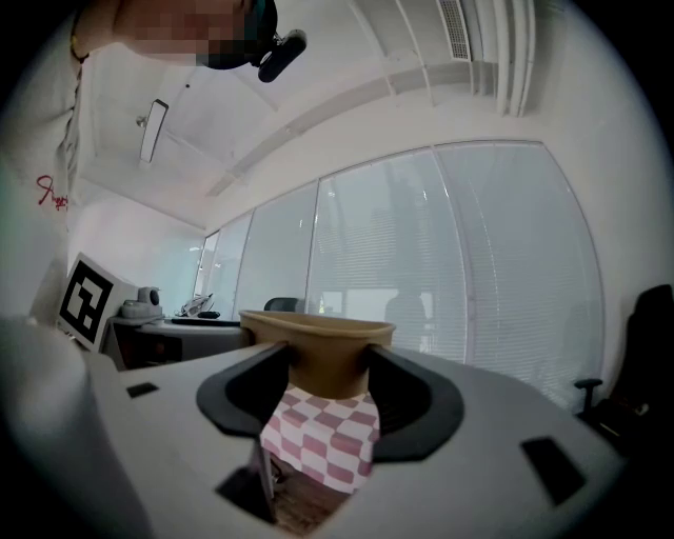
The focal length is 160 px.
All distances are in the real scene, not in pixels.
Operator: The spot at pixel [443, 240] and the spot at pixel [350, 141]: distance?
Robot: about 142cm
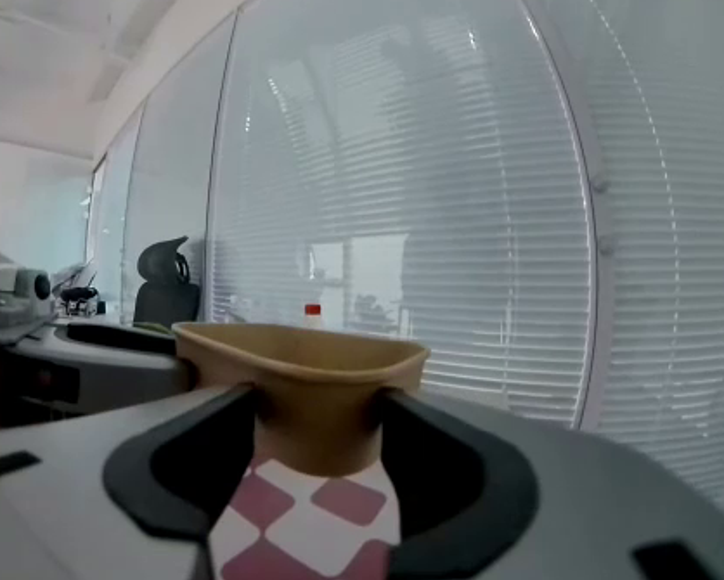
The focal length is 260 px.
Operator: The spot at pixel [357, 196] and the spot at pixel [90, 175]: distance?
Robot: about 383cm
